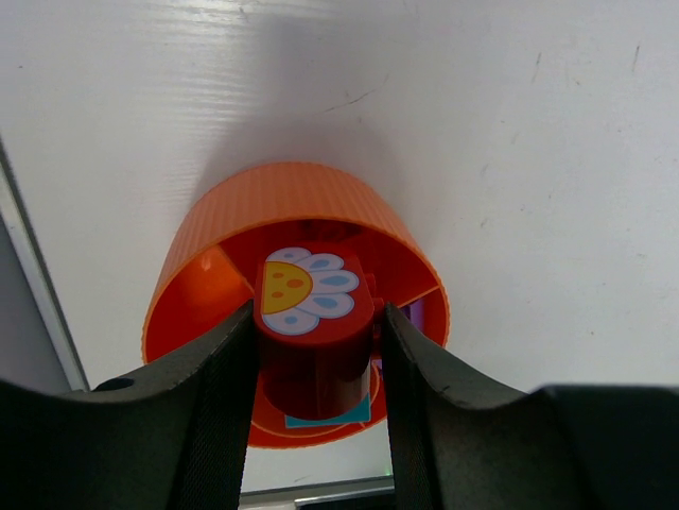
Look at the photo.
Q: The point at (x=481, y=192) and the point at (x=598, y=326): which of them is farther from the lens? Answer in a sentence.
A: The point at (x=598, y=326) is the farther one.
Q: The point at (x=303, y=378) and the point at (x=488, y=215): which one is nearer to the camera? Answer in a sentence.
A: It looks like the point at (x=303, y=378) is nearer.
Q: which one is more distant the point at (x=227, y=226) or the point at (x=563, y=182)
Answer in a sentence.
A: The point at (x=563, y=182) sits farther back.
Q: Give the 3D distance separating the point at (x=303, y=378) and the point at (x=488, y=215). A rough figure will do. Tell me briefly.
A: Looks like 21 centimeters.
